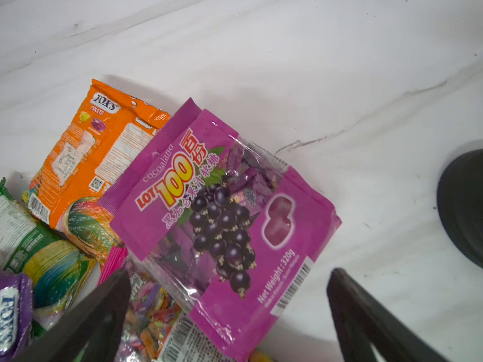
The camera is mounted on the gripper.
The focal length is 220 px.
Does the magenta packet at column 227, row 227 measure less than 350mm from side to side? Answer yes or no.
Yes

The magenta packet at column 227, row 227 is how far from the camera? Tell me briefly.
177mm from the camera.

